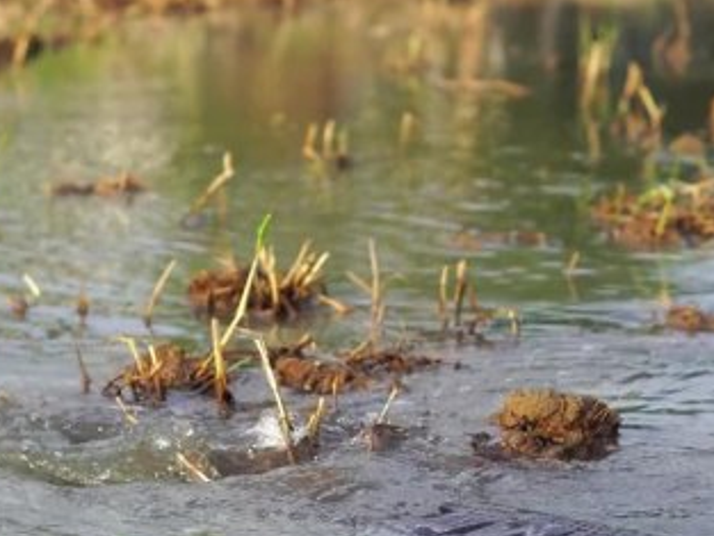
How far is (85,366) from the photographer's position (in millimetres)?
8468

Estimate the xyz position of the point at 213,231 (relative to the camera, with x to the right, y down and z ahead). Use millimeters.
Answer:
(-653, -166, 11044)

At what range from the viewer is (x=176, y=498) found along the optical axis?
6.80m

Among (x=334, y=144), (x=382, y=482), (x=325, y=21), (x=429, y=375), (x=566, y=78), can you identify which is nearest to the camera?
(x=382, y=482)

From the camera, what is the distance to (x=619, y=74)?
660 inches

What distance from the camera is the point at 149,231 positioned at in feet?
36.4

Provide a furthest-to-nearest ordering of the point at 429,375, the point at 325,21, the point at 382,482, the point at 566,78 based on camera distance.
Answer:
the point at 325,21, the point at 566,78, the point at 429,375, the point at 382,482

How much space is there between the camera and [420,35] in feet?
63.3

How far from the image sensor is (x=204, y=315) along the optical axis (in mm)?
9326

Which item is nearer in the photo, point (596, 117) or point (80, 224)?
point (80, 224)

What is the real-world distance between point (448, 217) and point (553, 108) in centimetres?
397

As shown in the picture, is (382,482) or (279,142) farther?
(279,142)

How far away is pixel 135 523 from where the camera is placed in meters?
6.55

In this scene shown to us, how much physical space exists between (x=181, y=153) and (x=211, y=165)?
47 cm

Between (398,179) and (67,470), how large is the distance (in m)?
5.50

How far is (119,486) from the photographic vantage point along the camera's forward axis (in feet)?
22.8

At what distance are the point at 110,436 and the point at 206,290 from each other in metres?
1.98

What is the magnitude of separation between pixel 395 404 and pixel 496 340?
107cm

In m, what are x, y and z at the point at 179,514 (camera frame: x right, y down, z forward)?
(-0.49, 0.67, 6.63)

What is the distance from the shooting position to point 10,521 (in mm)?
6595

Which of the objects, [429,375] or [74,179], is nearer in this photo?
[429,375]

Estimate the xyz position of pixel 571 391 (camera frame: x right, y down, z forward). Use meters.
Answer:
(0.71, 0.41, 8.05)

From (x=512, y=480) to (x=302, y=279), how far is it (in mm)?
2554
